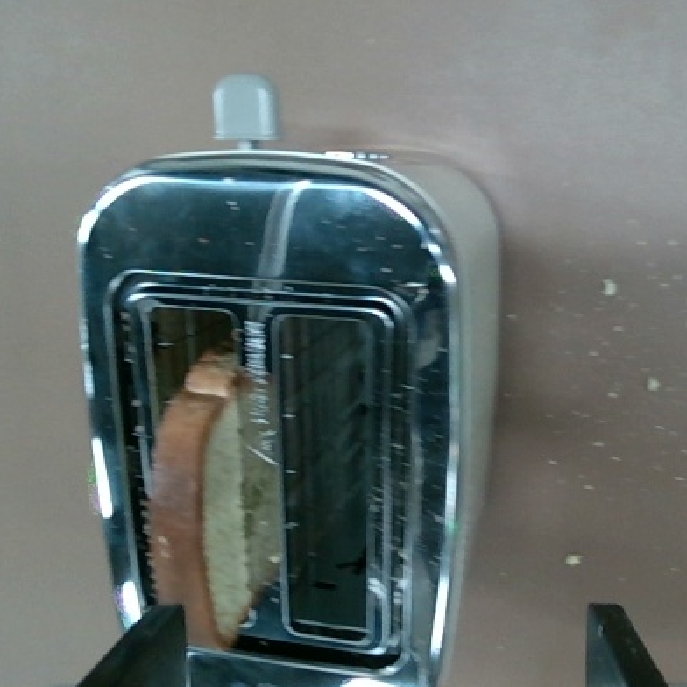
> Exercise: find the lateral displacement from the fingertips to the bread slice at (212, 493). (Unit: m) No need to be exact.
left by 0.07 meters
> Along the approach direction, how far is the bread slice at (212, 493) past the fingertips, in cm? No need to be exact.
7 centimeters
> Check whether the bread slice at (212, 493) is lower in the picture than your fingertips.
no
